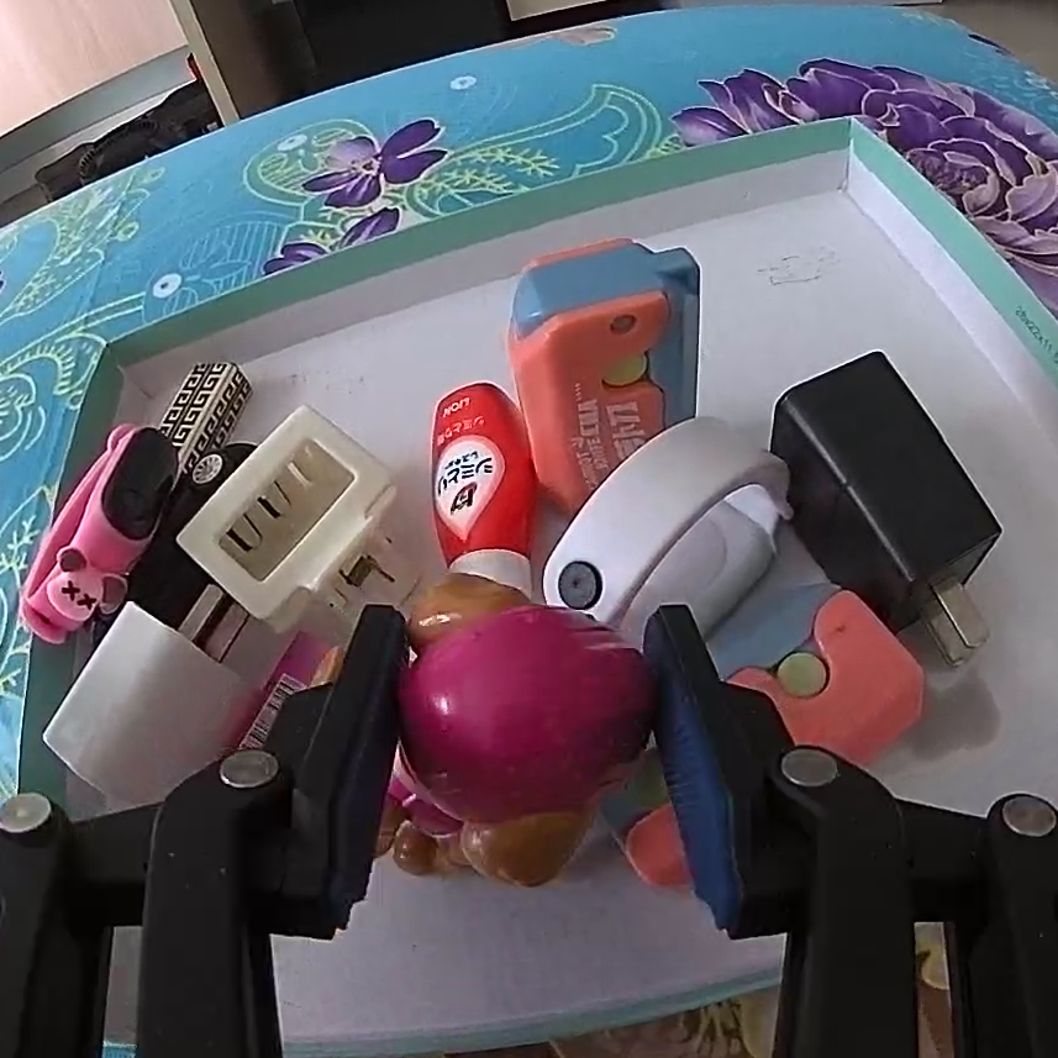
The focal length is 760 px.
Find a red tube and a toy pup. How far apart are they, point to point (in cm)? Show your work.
Red tube: at (477, 478), depth ≈ 18.6 cm
Toy pup: at (521, 725), depth ≈ 9.4 cm
Gap in the image plane ≈ 2.9 cm
Depth gap = 18.6 - 9.4 = 9.2 cm
Straight-line distance = sqrt(gap in the image plane^2 + depth gap^2) = sqrt(2.9^2 + 9.2^2) = 9.6 cm
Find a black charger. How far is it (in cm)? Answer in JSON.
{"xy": [878, 474], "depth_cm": 14.2}
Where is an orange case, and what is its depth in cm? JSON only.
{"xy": [600, 368], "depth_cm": 15.4}
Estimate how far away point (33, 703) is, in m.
0.17
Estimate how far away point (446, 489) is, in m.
0.19
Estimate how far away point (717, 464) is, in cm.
14.4
